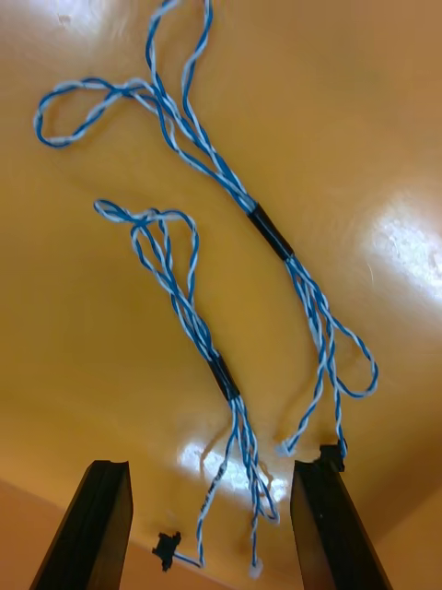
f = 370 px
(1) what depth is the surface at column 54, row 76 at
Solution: 4.1 inches
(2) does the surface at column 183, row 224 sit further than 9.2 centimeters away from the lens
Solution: yep
